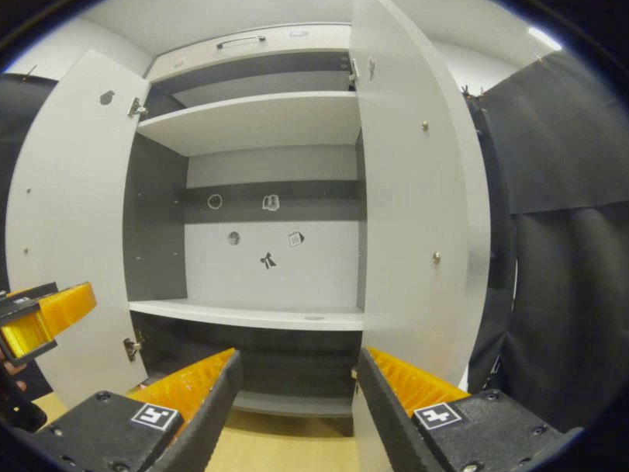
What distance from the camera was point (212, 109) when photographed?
15.14 inches

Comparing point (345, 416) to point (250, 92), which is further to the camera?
point (250, 92)

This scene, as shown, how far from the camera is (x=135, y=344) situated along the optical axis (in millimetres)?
368

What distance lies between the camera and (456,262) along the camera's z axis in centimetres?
10.9

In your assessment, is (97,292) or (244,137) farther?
(244,137)

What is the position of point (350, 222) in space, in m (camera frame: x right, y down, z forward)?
(0.089, -0.038, 0.601)

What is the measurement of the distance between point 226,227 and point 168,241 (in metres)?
0.157

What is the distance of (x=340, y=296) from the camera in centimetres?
60.0

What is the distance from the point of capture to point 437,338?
0.118 m

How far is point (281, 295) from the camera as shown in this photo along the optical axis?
1.992 ft

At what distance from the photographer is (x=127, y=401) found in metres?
0.054

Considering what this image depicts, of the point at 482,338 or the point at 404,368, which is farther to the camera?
the point at 482,338

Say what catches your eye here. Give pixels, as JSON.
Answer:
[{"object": "wooden floor", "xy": [278, 467]}]

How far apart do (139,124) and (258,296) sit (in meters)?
0.556

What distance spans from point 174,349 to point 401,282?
0.599 metres

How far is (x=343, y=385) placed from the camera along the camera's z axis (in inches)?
17.33

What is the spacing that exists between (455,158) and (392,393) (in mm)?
130

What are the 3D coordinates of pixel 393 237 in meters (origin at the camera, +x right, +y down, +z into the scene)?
(0.075, 0.001, 0.225)
